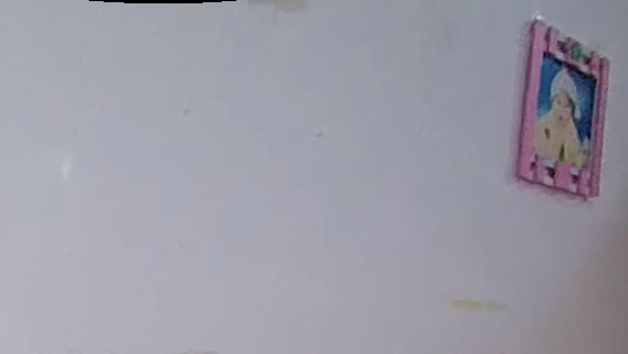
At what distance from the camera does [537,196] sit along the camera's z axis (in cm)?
145.6

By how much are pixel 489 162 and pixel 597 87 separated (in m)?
0.35

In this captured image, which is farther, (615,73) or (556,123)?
(615,73)

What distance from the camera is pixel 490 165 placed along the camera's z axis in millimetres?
1423

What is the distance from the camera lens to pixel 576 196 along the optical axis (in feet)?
5.06

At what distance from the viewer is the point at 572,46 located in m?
1.50

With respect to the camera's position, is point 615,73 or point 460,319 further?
point 615,73

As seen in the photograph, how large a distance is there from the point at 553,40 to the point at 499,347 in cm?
68.9

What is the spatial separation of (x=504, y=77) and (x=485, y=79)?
5.5cm

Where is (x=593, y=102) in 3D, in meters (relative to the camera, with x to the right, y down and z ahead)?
(0.662, -0.177, 1.515)

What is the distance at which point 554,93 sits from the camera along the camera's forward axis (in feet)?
4.75

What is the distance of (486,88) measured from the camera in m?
1.42

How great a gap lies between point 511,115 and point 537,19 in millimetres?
226

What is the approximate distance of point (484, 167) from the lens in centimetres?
143.3

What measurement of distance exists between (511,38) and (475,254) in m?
0.48

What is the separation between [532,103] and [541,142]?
0.333 feet

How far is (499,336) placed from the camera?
1.43 m

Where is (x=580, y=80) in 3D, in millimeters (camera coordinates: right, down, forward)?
(627, -227, 1508)

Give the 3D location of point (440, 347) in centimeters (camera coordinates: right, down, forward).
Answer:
(29.8, 40.1, 150.6)

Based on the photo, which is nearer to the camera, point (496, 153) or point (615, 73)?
point (496, 153)

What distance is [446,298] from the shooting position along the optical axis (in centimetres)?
151.1
